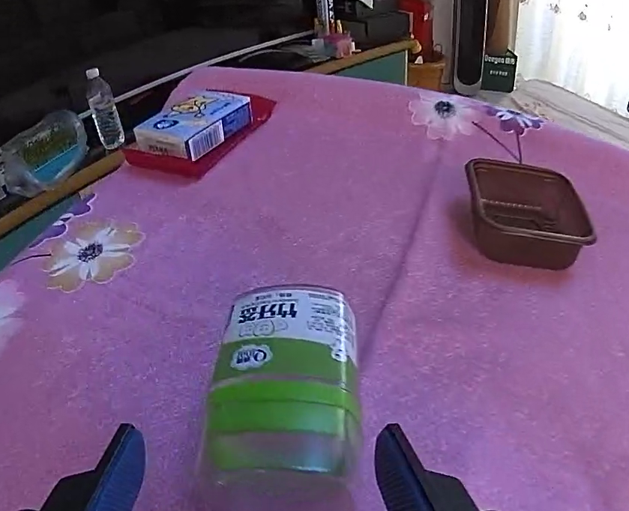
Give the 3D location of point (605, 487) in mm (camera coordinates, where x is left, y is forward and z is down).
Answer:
(-119, 139, 85)

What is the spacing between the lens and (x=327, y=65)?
1.567 metres

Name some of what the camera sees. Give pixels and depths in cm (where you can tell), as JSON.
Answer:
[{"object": "brown plastic tray", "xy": [531, 219], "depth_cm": 25.9}, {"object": "blue-and-white box", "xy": [194, 125], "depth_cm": 30.6}, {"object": "green-labelled clear canister", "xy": [286, 377]}, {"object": "pink flowered tabletop", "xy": [564, 428], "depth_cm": 16.0}]

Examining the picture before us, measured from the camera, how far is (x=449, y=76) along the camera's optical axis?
2.195 m

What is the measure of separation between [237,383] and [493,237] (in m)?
0.154

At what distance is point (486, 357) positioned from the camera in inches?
7.43

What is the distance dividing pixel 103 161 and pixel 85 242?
953mm

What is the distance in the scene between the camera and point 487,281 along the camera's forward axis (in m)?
0.224

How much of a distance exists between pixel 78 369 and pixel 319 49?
1.708m

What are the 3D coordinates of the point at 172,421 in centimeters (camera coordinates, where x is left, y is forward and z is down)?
(5.6, 16.9, 6.6)

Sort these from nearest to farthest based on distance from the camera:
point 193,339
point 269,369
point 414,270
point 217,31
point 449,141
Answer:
point 269,369 → point 193,339 → point 414,270 → point 449,141 → point 217,31

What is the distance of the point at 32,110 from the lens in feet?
3.687

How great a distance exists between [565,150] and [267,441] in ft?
0.978

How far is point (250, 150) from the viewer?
331 mm

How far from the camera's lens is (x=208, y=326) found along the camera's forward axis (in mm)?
207

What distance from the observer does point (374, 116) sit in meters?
0.345

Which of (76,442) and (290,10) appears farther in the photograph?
(290,10)

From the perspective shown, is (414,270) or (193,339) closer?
(193,339)
